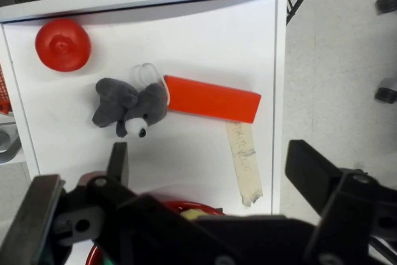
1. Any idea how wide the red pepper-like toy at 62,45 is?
Roughly 3.9 cm.
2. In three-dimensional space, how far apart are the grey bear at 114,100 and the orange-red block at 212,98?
Roughly 8.9 cm.
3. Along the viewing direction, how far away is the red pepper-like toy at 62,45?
Roughly 21.0 cm.
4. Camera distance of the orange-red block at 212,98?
Roughly 26.6 cm.
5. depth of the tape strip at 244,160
Roughly 30.4 cm.
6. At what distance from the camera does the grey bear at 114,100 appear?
Roughly 24.0 cm.
